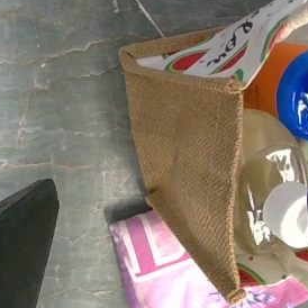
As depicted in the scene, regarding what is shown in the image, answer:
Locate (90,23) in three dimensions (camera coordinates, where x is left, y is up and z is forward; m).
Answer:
(0.048, 0.099, 0.330)

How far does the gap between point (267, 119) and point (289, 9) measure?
0.06 m

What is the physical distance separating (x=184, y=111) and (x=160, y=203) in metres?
0.11

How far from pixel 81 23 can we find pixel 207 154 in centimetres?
15.0

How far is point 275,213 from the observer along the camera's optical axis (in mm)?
222

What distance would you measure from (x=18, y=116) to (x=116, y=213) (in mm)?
117

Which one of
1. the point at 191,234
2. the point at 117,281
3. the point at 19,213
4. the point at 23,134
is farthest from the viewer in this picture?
the point at 117,281

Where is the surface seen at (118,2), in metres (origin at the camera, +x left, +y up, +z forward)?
(0.027, 0.115, 0.331)

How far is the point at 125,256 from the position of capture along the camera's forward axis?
1.210 ft

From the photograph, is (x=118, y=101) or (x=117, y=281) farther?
(x=117, y=281)

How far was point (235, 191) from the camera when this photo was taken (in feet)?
0.77

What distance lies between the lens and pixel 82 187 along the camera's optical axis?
1.216ft

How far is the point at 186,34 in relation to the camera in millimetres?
350

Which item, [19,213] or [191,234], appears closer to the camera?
[19,213]

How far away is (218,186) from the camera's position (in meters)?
0.24

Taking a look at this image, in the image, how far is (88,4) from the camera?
1.066 ft

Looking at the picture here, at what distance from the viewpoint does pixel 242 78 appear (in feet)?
0.75
